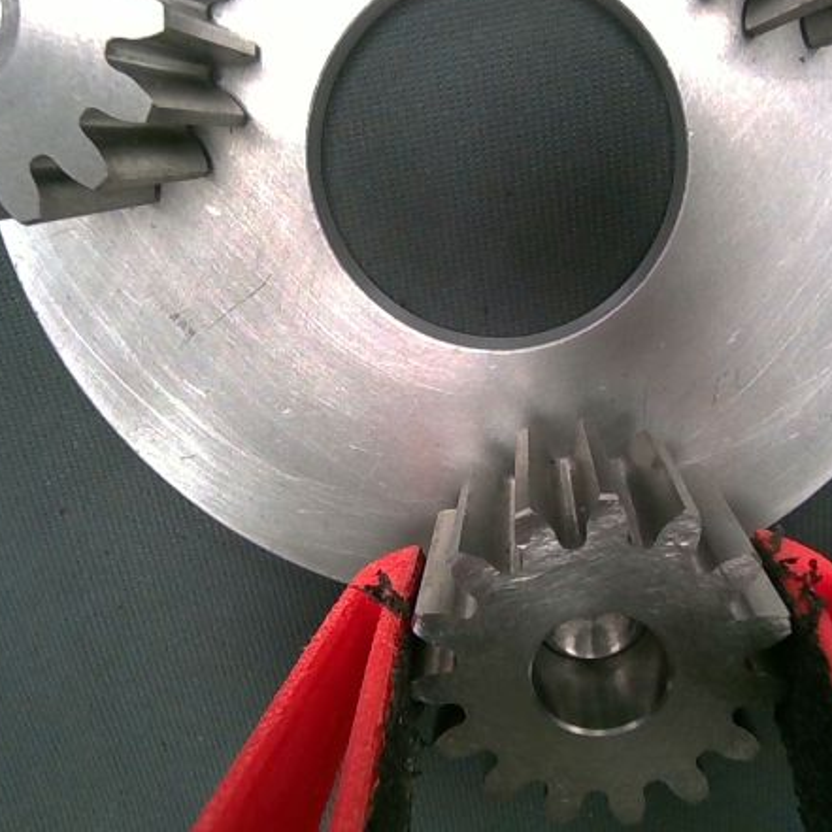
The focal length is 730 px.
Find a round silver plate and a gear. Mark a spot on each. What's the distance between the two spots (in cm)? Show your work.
Round silver plate: at (319, 421), depth ≈ 10.7 cm
Gear: at (597, 644), depth ≈ 8.6 cm
Difference in the image plane ≈ 4.6 cm
Depth difference = 10.7 - 8.6 = 2.1 cm
Total distance = √(difference in the image plane² + depth difference²) = √(4.6² + 2.1²) = 5.1 cm
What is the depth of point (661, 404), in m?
0.108
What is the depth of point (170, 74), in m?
0.079
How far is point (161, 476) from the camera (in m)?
0.116
